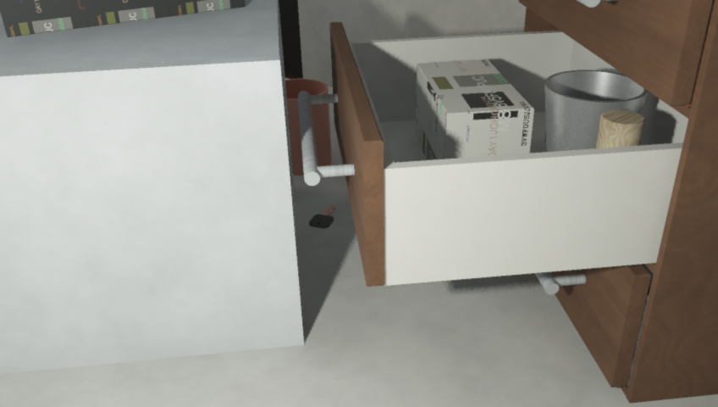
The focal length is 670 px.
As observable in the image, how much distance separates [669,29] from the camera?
39.6cm

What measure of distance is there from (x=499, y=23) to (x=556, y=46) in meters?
0.41

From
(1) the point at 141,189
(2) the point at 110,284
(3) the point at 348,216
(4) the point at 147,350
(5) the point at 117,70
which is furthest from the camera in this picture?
(3) the point at 348,216

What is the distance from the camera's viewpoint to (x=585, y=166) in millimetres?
417

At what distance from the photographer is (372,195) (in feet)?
1.34

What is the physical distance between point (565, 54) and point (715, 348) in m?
0.32

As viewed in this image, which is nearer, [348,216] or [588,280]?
[588,280]

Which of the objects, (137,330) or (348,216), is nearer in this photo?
(137,330)

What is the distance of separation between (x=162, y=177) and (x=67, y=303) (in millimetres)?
137

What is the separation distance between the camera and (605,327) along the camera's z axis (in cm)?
51.2

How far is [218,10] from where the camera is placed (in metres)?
0.59

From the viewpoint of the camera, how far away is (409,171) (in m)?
0.41

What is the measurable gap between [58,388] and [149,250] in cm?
13.9

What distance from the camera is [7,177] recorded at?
472 mm

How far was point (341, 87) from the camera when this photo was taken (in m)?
0.54

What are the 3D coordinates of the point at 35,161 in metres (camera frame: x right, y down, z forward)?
(-0.226, -0.029, 0.469)

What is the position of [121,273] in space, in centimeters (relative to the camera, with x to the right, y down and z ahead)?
(-18.4, 5.4, 52.0)
